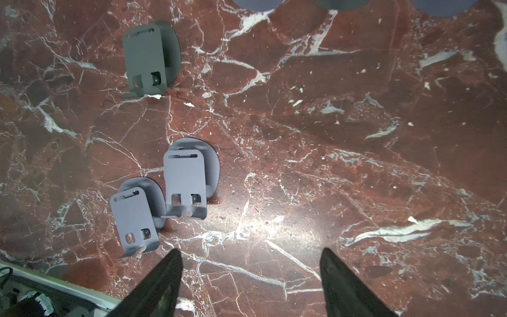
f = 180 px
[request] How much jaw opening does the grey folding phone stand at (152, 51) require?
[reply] ~72 millimetres
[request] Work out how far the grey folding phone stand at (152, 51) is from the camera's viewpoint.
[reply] ~227 millimetres
